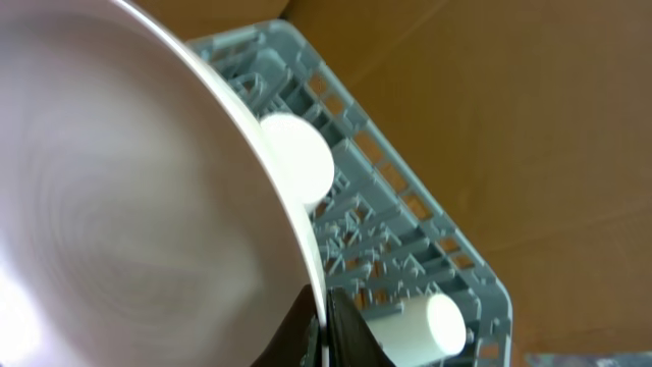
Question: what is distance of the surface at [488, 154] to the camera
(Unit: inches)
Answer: I'd say 19.7 inches.

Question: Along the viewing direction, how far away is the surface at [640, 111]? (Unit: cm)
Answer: 38.8 centimetres.

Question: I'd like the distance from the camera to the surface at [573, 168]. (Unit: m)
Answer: Close to 0.448 metres.

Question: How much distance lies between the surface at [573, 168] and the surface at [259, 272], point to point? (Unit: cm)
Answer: Roughly 50.1 centimetres.

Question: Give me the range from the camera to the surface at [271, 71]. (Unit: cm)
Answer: Somewhere near 44.1 centimetres.

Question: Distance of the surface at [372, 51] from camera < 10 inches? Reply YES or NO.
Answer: NO

